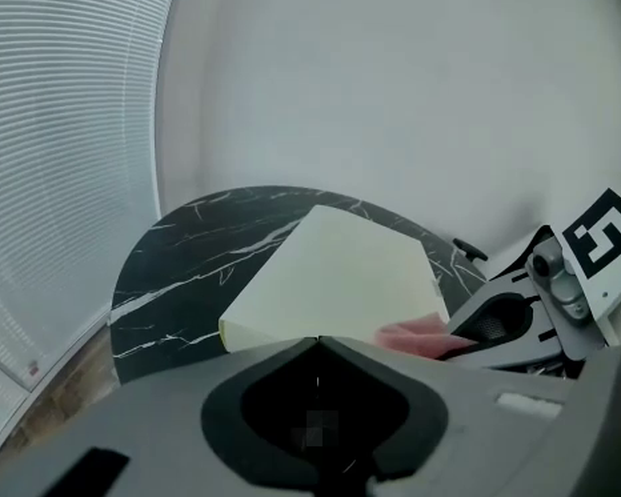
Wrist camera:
distance camera to the board located at (335,279): 9.5 in.
nearer of the spot at pixel (367,295) and the spot at pixel (224,369): The spot at pixel (224,369).
the spot at pixel (179,291) distance from viewpoint: 9.6 in.
the spot at pixel (137,216) to the spot at pixel (355,72) straight line: 49.6 in.
distance from camera to the spot at pixel (355,72): 27.3 in.
camera-to-spot at pixel (137,216) distance: 33.4 in.
the spot at pixel (144,291) range from camera: 8.9 in.
sensor-to-spot at pixel (287,249) distance: 10.6 in.
